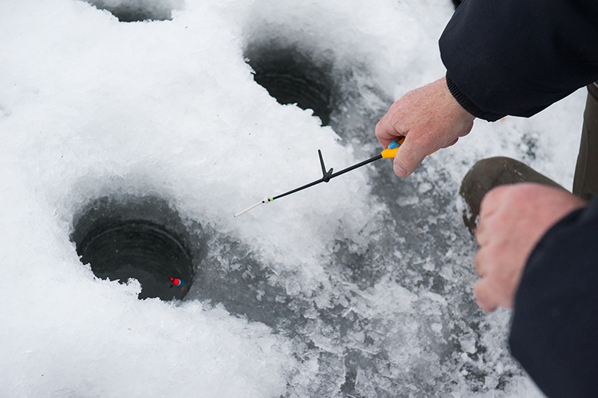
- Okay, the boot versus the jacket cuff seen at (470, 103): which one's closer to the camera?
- The jacket cuff
